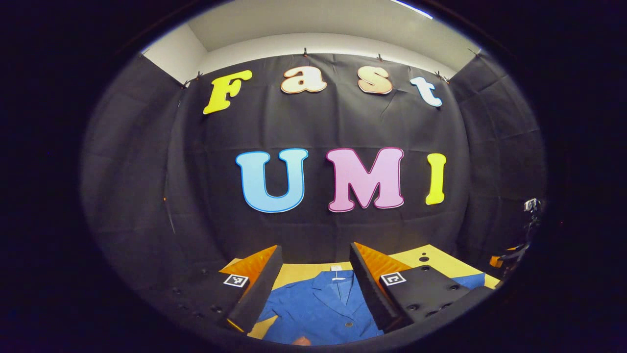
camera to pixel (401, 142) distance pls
It's about 62.0 cm away.
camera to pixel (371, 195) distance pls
It's about 63.0 cm away.
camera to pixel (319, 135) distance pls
It's about 63.9 cm away.
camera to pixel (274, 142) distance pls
It's about 65.3 cm away.
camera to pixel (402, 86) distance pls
It's about 59.4 cm away.
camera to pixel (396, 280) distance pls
It's about 6.2 cm away.
